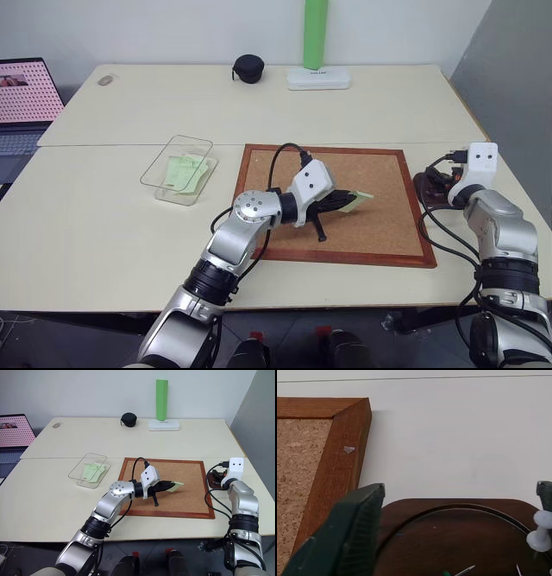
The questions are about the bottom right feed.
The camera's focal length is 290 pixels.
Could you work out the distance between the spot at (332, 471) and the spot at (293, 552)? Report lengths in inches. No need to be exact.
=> 2 in
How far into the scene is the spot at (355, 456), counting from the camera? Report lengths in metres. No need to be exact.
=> 0.16 m
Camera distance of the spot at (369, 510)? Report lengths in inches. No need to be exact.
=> 3 in
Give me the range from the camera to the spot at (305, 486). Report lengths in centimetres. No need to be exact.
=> 16 cm
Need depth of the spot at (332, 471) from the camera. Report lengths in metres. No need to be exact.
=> 0.16 m
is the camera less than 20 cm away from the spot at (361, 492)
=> Yes
